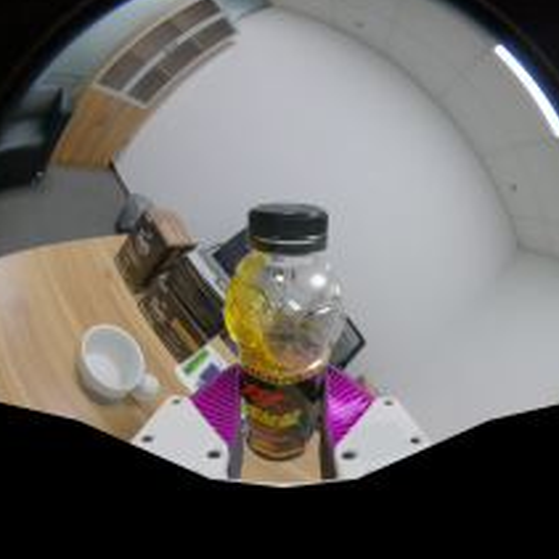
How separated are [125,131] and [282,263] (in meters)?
2.449

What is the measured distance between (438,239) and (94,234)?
8.220 ft

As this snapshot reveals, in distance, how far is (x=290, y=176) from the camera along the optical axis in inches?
59.24

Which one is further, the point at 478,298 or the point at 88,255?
the point at 478,298

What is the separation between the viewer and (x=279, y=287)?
0.087 metres

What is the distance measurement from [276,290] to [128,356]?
28.0 centimetres

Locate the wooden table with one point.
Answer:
(54,313)

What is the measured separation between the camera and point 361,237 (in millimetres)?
1506

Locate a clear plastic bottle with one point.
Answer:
[284,313]

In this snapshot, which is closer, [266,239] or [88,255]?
[266,239]

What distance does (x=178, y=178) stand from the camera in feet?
5.400

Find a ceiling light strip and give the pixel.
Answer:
(531, 88)

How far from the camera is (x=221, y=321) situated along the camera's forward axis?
1.169ft

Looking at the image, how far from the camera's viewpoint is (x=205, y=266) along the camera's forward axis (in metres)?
0.367

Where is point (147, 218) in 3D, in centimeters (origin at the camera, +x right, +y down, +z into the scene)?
(-24.1, -10.9, 36.0)

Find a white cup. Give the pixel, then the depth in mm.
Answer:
(112, 361), 254 mm

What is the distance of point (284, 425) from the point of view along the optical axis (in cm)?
10.6

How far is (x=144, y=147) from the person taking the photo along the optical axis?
1.634 m

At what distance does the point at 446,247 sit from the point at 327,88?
1529mm

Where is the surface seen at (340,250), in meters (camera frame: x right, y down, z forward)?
(0.419, -0.201, 1.551)

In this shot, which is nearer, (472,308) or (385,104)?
(385,104)

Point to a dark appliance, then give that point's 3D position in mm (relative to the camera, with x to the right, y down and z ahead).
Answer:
(178, 279), at (-166, 0, 358)
